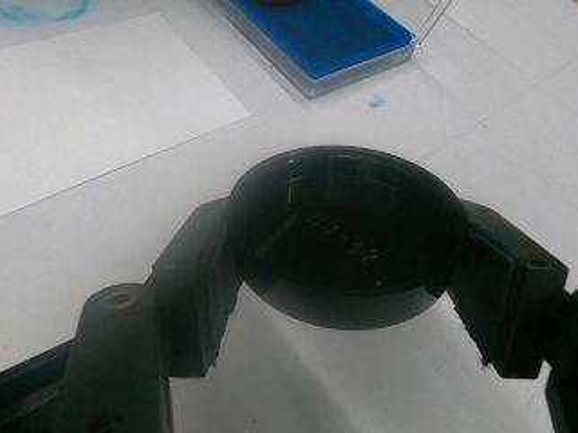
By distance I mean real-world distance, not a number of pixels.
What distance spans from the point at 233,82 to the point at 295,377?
0.162m

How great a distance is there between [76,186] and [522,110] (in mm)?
260

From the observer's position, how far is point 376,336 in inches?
6.06

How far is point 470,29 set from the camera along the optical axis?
0.292 m

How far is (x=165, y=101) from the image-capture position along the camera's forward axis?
0.687 feet

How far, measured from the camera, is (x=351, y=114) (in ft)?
0.731

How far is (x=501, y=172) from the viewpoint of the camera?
0.213 meters

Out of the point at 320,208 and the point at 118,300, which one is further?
the point at 320,208

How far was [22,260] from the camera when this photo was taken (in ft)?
0.507

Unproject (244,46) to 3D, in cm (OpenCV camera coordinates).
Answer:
(-2.7, -10.6, 24.4)

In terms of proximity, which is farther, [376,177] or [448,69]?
[448,69]

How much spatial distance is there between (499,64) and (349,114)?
135mm

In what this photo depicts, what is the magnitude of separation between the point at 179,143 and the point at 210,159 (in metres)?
0.018

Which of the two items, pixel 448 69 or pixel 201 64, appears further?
pixel 448 69

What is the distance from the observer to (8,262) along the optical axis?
154 mm

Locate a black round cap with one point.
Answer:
(342, 237)

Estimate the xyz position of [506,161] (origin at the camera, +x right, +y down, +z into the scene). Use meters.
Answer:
(0.125, -0.032, 0.218)

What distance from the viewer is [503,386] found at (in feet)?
0.487
